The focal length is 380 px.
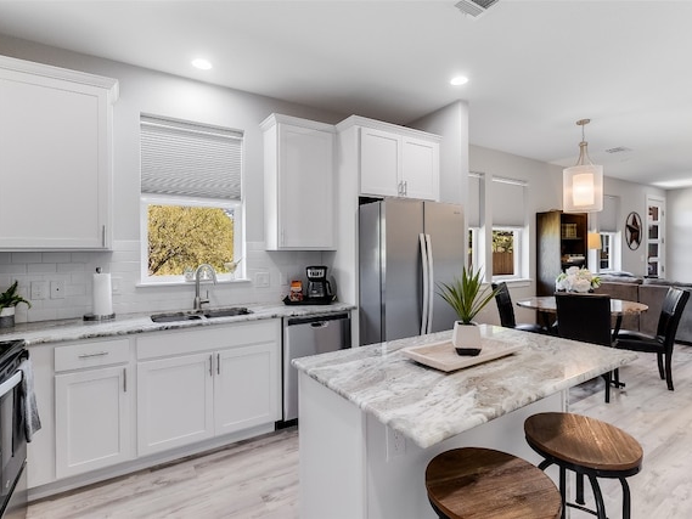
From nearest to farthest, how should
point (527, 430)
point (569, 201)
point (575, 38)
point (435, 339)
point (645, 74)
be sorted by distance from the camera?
point (527, 430) < point (435, 339) < point (575, 38) < point (645, 74) < point (569, 201)

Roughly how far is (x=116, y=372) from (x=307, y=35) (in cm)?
250

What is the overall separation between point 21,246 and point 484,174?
5.11 m

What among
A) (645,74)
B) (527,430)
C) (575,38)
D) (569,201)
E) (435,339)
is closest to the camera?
(527,430)

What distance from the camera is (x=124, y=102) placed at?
2.89 metres

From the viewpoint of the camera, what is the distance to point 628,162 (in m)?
6.32

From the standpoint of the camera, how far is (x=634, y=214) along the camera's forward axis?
8.13 metres

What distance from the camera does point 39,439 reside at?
6.93ft

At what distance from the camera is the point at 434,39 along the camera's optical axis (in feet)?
8.70

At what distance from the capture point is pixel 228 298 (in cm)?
331

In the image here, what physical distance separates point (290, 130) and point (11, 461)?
2765 millimetres

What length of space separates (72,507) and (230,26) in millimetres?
3019

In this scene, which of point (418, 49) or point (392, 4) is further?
point (418, 49)

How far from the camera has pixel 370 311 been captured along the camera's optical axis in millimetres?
3195

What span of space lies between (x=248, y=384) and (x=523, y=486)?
6.69ft

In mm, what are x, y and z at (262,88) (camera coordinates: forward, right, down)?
(3347, -739, -1510)

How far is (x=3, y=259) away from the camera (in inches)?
98.0

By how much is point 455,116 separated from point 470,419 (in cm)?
336

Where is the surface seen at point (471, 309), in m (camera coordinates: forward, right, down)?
(1.55, 0.51, 0.20)

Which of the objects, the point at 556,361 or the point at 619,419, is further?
the point at 619,419

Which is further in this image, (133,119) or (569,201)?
(569,201)

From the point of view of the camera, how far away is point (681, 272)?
29.2 ft

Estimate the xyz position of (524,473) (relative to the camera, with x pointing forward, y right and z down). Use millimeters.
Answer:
(1243, 586, 702)
